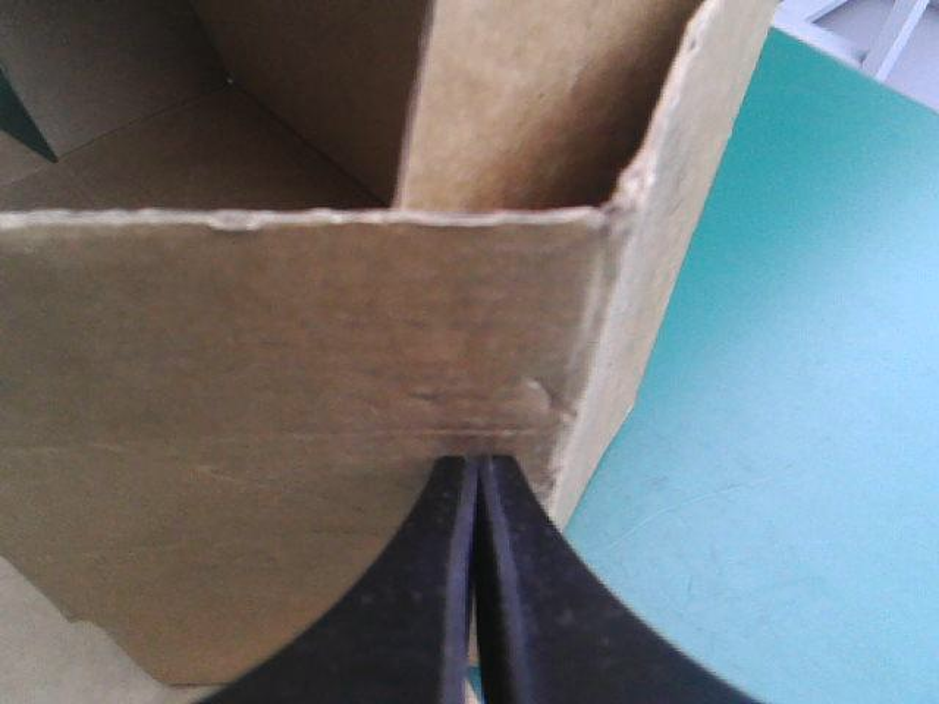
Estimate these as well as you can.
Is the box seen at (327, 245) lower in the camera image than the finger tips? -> No.
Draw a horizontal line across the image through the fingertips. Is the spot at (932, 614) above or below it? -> In the image, the spot at (932, 614) is below the fingertips.
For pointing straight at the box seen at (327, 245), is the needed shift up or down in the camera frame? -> To point straight at the box, the robot's hand shifts in its camera picture up.
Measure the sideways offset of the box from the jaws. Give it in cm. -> With respect to the gripper tips, the lateral displacement of the box is 1.8 centimeters left.
